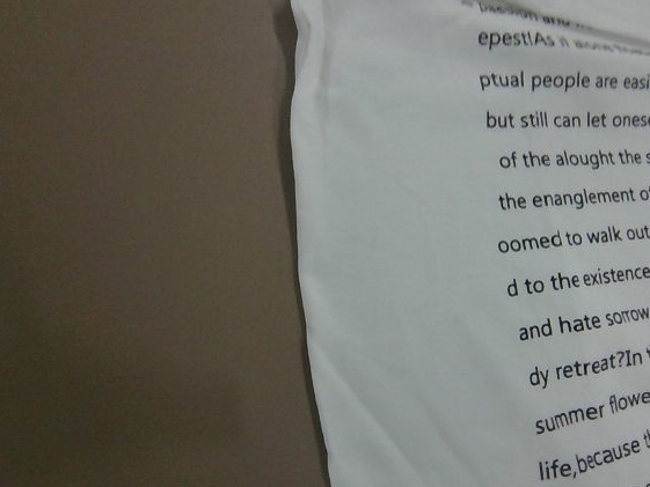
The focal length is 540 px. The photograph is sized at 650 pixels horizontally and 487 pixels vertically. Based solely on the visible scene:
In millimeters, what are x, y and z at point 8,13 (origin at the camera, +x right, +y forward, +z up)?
(-124, 213, 91)

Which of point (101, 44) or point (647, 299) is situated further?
point (647, 299)

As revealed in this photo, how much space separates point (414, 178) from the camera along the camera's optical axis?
258mm

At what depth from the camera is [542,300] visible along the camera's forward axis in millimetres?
272

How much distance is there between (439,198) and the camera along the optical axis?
0.261 metres

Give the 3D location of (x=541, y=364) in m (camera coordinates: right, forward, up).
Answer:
(0.108, 0.268, -0.061)

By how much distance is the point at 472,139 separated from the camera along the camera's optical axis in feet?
0.891

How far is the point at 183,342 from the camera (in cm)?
21.6

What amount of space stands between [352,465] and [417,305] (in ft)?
0.247

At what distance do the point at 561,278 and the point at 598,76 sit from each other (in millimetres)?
120

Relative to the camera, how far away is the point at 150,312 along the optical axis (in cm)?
21.3

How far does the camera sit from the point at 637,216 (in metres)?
0.302

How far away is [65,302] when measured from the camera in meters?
0.204

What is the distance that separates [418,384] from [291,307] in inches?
2.72

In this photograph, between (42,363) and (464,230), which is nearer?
(42,363)

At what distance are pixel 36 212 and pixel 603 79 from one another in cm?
29.6

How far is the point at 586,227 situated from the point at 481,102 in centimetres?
9.0

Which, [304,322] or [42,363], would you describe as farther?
[304,322]

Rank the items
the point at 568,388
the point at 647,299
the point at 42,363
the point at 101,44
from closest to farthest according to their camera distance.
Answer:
the point at 42,363
the point at 101,44
the point at 568,388
the point at 647,299

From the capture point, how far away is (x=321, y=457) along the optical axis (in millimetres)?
228

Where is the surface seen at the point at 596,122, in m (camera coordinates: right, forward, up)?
(0.154, 0.301, 0.069)

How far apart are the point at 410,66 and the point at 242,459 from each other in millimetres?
196

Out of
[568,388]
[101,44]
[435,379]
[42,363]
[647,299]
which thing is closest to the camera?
[42,363]
